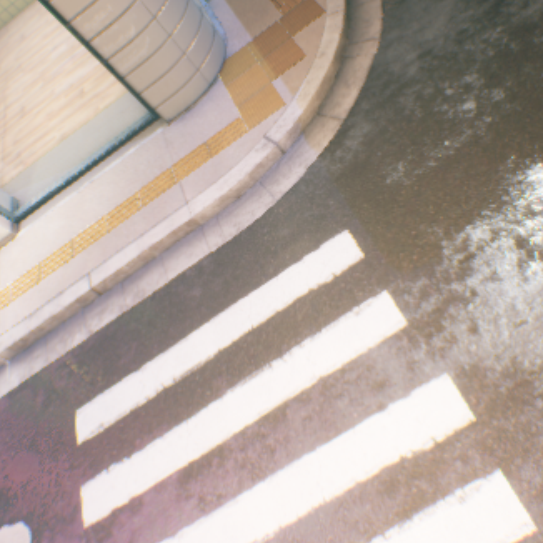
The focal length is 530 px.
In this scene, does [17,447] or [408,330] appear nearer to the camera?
[408,330]

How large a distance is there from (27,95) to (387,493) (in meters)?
8.81

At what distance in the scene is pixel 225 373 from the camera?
4.74 meters

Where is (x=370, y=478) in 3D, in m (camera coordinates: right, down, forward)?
(0.66, 1.36, 3.79)

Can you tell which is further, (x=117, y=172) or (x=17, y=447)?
(x=117, y=172)

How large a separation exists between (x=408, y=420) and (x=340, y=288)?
1178 mm

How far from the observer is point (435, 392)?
381 cm

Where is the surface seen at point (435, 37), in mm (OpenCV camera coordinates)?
(1703, -2434, 5239)

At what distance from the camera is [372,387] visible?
4.04 m

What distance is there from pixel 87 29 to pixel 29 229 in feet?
9.49

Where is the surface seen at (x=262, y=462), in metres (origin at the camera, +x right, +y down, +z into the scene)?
(-0.07, 1.40, 4.23)

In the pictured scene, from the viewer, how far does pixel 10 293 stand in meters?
6.53

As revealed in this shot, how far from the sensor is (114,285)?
5.92 m

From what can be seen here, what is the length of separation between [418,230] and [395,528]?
2141mm

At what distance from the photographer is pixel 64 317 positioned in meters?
6.03

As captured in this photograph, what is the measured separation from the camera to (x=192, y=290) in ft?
17.6

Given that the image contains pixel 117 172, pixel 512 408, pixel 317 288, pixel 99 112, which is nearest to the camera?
pixel 512 408

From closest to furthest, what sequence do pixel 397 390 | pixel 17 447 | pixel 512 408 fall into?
pixel 512 408 → pixel 397 390 → pixel 17 447

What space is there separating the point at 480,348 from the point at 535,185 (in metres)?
1.36

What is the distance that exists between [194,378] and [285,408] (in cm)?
98

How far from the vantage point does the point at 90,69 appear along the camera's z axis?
27.7 feet

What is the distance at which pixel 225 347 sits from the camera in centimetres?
486
